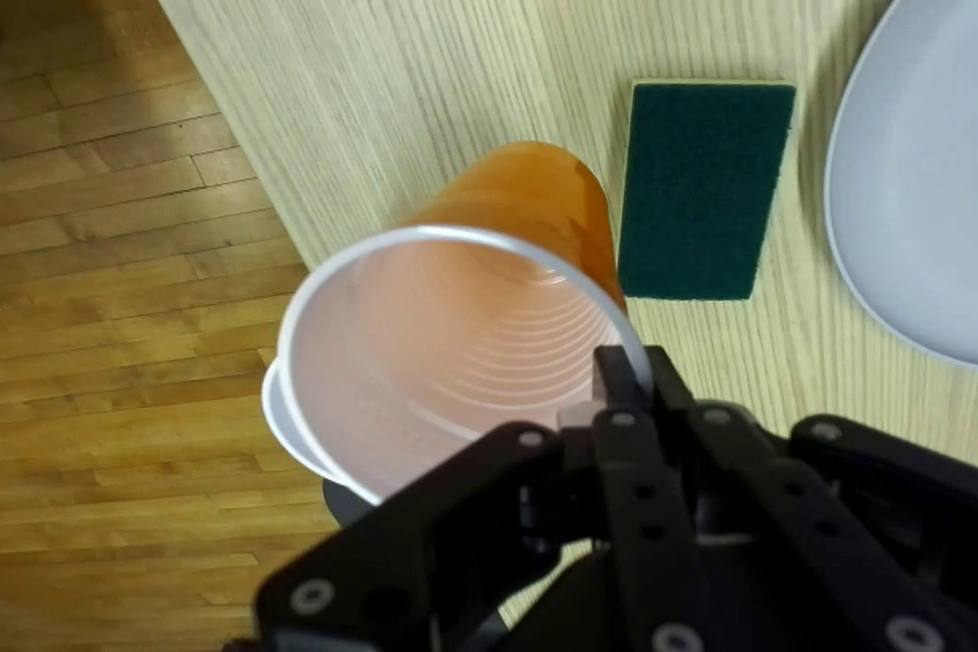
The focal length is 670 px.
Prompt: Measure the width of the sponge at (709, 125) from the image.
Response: 6.9cm

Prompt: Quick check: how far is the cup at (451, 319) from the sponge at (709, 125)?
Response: 16.2cm

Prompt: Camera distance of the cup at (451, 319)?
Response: 22.2cm

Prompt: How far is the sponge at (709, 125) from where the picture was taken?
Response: 30.1cm

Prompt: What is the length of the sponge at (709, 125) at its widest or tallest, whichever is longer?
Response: 10.7cm

